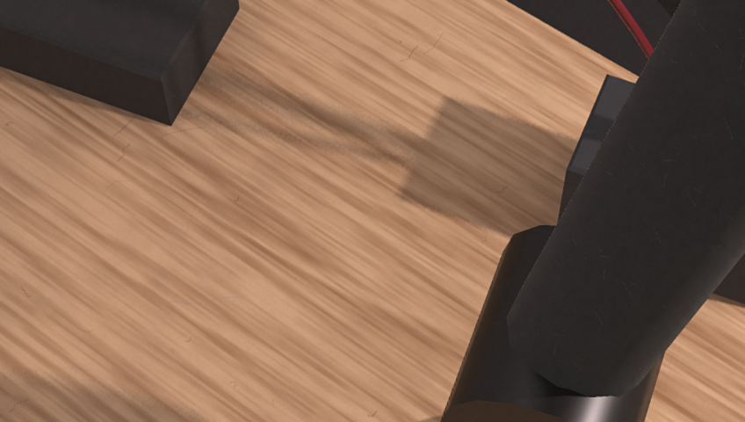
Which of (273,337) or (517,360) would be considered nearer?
(517,360)

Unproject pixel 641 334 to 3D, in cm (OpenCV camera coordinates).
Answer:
(9.5, 4.4, 57.3)

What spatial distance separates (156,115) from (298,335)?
163 millimetres

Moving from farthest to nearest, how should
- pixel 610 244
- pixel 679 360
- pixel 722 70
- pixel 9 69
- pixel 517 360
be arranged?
pixel 9 69 > pixel 679 360 > pixel 517 360 > pixel 610 244 > pixel 722 70

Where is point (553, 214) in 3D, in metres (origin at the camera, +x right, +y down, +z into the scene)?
(0.102, 0.002, 0.914)

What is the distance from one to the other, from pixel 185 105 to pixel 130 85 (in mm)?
42

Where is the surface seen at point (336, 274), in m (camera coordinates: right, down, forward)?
(-0.020, 0.035, 0.895)

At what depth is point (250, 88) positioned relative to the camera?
962 mm

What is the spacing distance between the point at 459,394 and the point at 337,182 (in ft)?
0.987

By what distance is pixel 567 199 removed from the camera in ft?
2.841

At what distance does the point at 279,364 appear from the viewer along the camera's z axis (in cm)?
86.7

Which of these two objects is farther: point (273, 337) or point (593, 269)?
point (273, 337)

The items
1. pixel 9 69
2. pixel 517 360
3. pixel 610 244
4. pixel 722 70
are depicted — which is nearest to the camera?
pixel 722 70

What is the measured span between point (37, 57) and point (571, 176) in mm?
322

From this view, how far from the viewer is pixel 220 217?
36.04 inches

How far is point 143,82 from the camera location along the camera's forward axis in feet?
3.006

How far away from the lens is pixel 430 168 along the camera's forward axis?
3.055 ft

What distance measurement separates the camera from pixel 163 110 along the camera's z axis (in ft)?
3.062

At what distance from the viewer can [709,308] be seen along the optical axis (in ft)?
2.894

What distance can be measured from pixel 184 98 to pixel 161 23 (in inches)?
1.92

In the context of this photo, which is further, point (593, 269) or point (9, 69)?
point (9, 69)

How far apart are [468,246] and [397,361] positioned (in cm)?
8.2

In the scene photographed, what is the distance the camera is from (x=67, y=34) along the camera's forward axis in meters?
0.924
